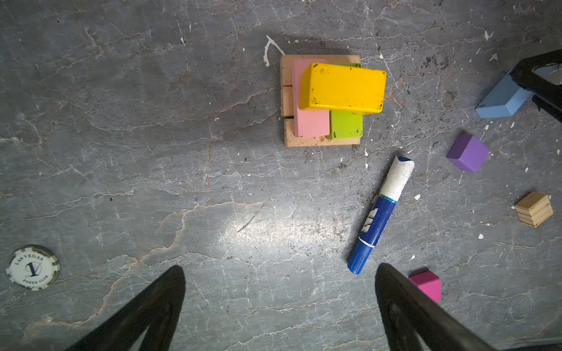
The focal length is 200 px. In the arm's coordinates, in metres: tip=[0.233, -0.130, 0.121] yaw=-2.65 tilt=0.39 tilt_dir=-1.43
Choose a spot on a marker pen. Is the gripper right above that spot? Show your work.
Marker pen: at (401, 170)
Where the gripper would land: (263, 206)
Offset right in the image ≈ 0.141 m
Offset up in the image ≈ 0.035 m
Image right, in the arm's axes = (cos(yaw), sin(yaw)) = (cos(-2.65), sin(-2.65)) = (-0.882, -0.472)
Image up, in the arm's axes = (-sin(yaw), cos(yaw)) = (0.472, -0.882)
Move = offset right * image right + offset up * image up = 0.141 * (-0.882, -0.472) + 0.035 * (0.472, -0.882) = (-0.108, -0.097) m
New position = tip + move = (0.233, -0.130) + (-0.108, -0.097) = (0.125, -0.227) m
Length of the move = sqrt((-0.108)^2 + (-0.097)^2) = 0.145 m
Lined up (within 0.02 m)? 0.145 >= 0.02, so no
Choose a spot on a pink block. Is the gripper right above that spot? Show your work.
Pink block: at (311, 121)
Where the gripper would land: (263, 206)
Offset right in the image ≈ 0.040 m
Offset up in the image ≈ 0.079 m
Image right, in the arm's axes = (cos(yaw), sin(yaw)) = (cos(-2.65), sin(-2.65)) = (-0.882, -0.472)
Image up, in the arm's axes = (-sin(yaw), cos(yaw)) = (0.472, -0.882)
Move = offset right * image right + offset up * image up = 0.040 * (-0.882, -0.472) + 0.079 * (0.472, -0.882) = (0.002, -0.089) m
New position = tip + move = (0.233, -0.130) + (0.002, -0.089) = (0.235, -0.219) m
Length of the move = sqrt(0.002^2 + (-0.089)^2) = 0.089 m
Lined up (within 0.02 m)? 0.089 >= 0.02, so no
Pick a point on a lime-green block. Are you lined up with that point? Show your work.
Lime-green block: at (346, 121)
Where the gripper would land: (263, 206)
Offset right in the image ≈ 0.072 m
Offset up in the image ≈ 0.079 m
Image right, in the arm's axes = (cos(yaw), sin(yaw)) = (cos(-2.65), sin(-2.65)) = (-0.882, -0.472)
Image up, in the arm's axes = (-sin(yaw), cos(yaw)) = (0.472, -0.882)
Move = offset right * image right + offset up * image up = 0.072 * (-0.882, -0.472) + 0.079 * (0.472, -0.882) = (-0.026, -0.104) m
New position = tip + move = (0.233, -0.130) + (-0.026, -0.104) = (0.207, -0.234) m
Length of the move = sqrt((-0.026)^2 + (-0.104)^2) = 0.107 m
Lined up (within 0.02 m)? 0.107 >= 0.02, so no
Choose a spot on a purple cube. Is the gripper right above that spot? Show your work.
Purple cube: at (467, 154)
Where the gripper would land: (263, 206)
Offset right in the image ≈ 0.223 m
Offset up in the image ≈ 0.051 m
Image right, in the arm's axes = (cos(yaw), sin(yaw)) = (cos(-2.65), sin(-2.65)) = (-0.882, -0.472)
Image up, in the arm's axes = (-sin(yaw), cos(yaw)) = (0.472, -0.882)
Move = offset right * image right + offset up * image up = 0.223 * (-0.882, -0.472) + 0.051 * (0.472, -0.882) = (-0.173, -0.150) m
New position = tip + move = (0.233, -0.130) + (-0.173, -0.150) = (0.060, -0.280) m
Length of the move = sqrt((-0.173)^2 + (-0.150)^2) = 0.229 m
Lined up (within 0.02 m)? 0.229 >= 0.02, so no
